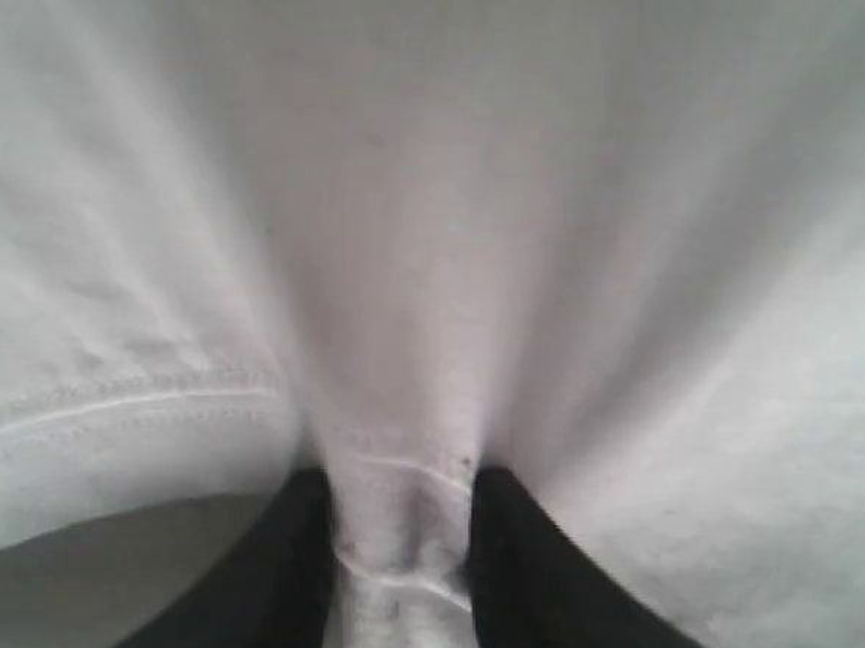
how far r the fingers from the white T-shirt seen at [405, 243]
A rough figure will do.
approx. 5 centimetres
